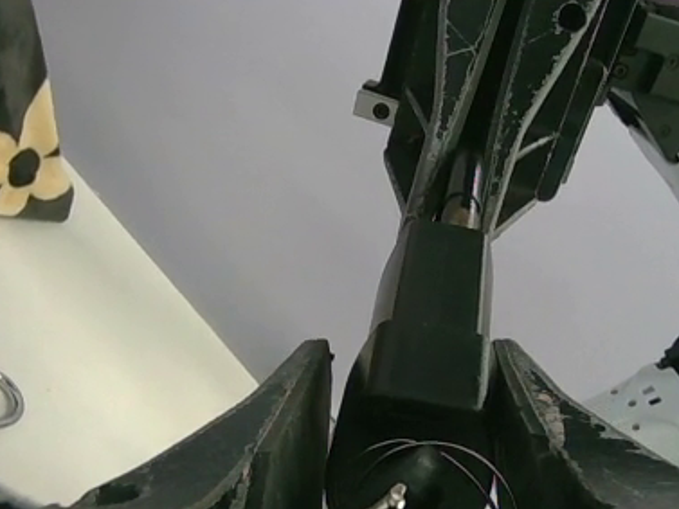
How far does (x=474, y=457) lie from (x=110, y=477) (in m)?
0.43

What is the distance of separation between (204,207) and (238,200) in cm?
3.8

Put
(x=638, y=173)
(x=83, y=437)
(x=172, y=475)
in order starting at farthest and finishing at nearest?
(x=638, y=173) > (x=83, y=437) > (x=172, y=475)

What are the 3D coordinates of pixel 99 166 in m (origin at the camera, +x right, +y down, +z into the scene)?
(-0.249, -0.093, 0.771)

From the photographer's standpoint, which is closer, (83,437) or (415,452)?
(415,452)

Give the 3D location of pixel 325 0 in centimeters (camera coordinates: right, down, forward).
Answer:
(-1.3, -24.7, 69.3)

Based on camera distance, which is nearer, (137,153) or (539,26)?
(539,26)

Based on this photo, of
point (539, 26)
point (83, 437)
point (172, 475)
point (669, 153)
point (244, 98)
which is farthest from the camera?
point (244, 98)

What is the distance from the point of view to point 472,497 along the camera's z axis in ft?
0.37

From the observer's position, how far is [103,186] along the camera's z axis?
77.5cm

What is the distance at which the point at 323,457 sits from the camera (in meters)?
0.12

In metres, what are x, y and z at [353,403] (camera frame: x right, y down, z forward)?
(0.003, 0.025, 0.118)

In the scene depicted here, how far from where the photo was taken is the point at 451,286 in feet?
0.43

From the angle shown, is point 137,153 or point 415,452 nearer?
point 415,452

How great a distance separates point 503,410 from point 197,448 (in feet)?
0.16

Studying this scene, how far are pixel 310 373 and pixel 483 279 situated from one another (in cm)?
3.8

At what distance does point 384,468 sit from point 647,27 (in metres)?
0.24

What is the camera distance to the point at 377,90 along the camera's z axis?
248 mm

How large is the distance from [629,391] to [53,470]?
371 mm

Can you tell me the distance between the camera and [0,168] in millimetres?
523

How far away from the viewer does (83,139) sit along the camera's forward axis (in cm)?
76.6

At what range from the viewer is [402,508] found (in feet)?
0.33

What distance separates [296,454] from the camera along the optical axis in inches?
3.97
